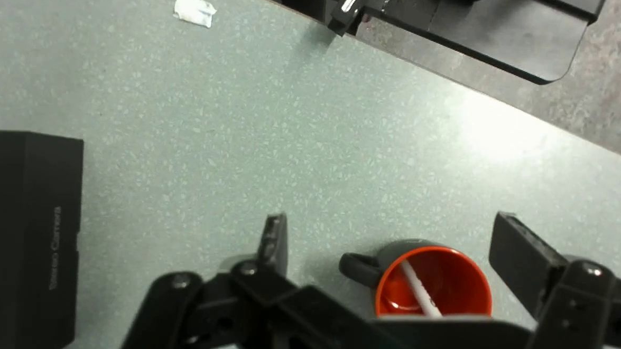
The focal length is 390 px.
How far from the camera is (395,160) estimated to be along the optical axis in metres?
0.380

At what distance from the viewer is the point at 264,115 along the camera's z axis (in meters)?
0.383

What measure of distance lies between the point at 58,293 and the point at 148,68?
0.750ft

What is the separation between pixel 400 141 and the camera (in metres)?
0.379

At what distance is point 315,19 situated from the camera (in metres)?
0.385

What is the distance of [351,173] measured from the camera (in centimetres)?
38.2

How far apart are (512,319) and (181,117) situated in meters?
0.376

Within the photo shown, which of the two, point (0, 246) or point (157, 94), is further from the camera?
point (157, 94)

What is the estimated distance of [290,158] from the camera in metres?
0.384

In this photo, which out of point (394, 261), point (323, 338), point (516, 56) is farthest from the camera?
point (516, 56)

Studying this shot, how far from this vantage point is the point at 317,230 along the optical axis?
38.4cm

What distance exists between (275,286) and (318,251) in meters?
0.284

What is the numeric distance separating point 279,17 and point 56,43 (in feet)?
0.728

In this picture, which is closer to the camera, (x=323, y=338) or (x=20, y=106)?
(x=323, y=338)

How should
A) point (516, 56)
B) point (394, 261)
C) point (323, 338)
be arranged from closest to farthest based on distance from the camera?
point (323, 338) < point (394, 261) < point (516, 56)

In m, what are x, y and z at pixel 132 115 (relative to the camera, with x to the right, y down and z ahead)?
(-0.176, -0.058, 0.386)

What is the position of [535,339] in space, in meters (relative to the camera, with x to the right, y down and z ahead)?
(0.045, 0.033, 0.077)

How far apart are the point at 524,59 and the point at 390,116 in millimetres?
136

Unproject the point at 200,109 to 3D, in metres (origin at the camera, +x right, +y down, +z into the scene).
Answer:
(-0.108, -0.064, 0.385)

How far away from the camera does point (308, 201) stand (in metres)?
0.384

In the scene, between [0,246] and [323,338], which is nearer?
[323,338]

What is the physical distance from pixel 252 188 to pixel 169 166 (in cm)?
8.5

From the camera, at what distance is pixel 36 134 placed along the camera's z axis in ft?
1.060
